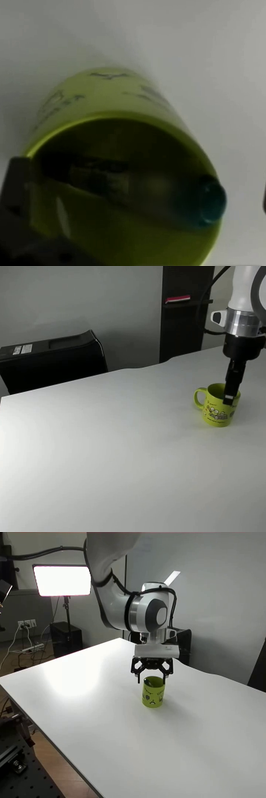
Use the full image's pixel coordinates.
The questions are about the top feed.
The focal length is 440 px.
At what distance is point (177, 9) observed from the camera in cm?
23.9

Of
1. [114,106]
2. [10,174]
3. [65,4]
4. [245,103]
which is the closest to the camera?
[10,174]

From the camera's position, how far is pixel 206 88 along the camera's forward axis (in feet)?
0.837

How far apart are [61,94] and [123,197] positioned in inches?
2.47

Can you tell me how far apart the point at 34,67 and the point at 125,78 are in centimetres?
5.6

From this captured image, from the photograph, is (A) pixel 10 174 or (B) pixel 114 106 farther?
(B) pixel 114 106

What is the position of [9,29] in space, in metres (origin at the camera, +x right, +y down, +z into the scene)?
(-0.068, -0.057, 0.234)

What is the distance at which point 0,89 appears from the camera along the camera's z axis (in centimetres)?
24.5

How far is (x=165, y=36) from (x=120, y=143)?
0.063m

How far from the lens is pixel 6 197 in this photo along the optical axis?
124 millimetres

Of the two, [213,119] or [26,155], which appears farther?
[213,119]

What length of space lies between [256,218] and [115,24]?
0.147 m

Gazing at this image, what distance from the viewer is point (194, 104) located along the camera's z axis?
257mm

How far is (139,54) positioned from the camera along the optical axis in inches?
9.66

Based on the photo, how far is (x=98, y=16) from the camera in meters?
0.236

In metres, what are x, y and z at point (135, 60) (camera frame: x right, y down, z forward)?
(0.001, -0.041, 0.246)

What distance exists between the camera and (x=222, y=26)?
0.800ft

